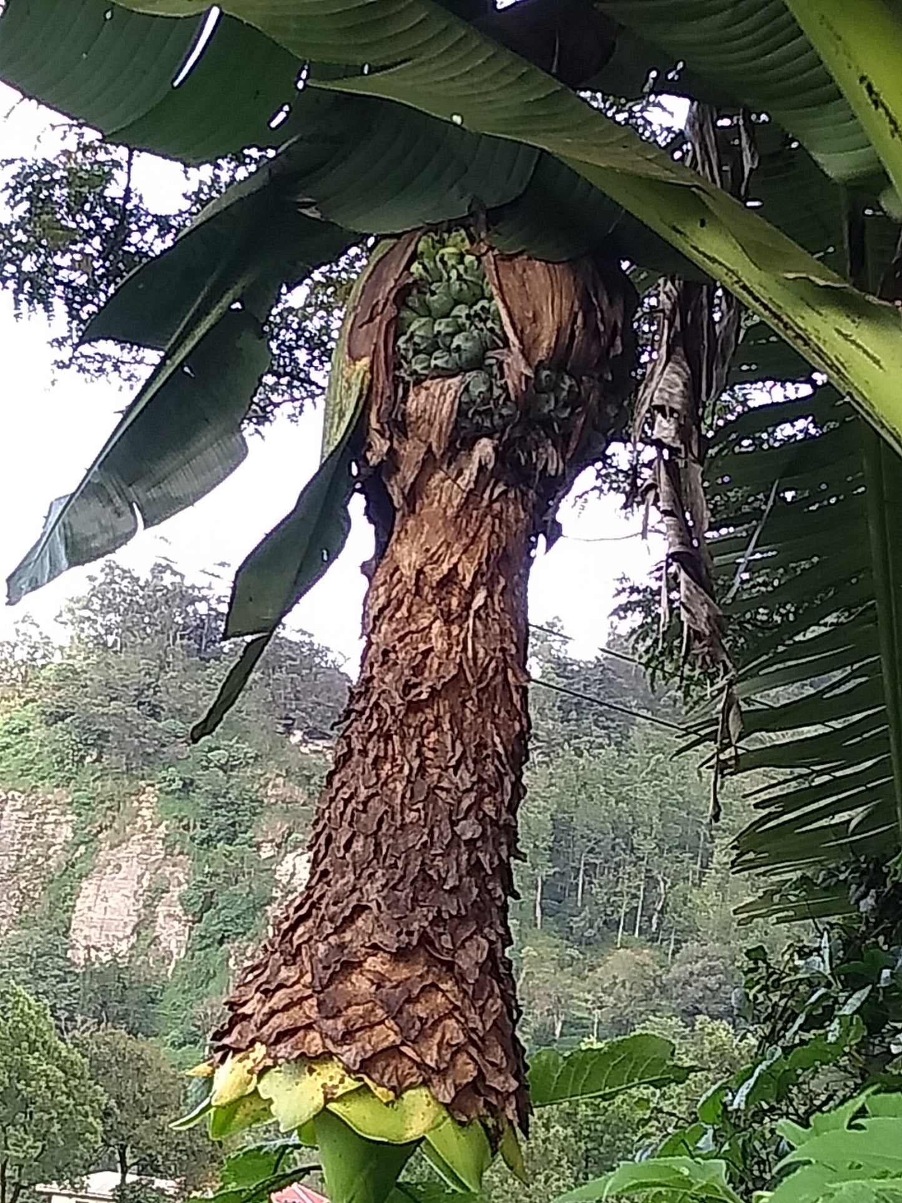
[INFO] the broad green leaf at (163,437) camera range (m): 2.02
